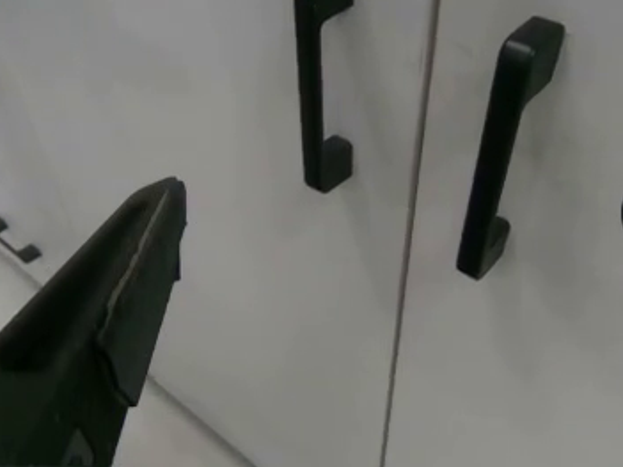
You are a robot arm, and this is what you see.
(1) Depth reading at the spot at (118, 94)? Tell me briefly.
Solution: About 37.4 cm from the camera.
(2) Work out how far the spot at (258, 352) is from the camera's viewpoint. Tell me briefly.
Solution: I'd say 43.7 cm.
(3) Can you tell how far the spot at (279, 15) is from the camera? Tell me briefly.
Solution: I'd say 23.7 cm.
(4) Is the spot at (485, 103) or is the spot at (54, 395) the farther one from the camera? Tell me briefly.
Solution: My answer is the spot at (485, 103).
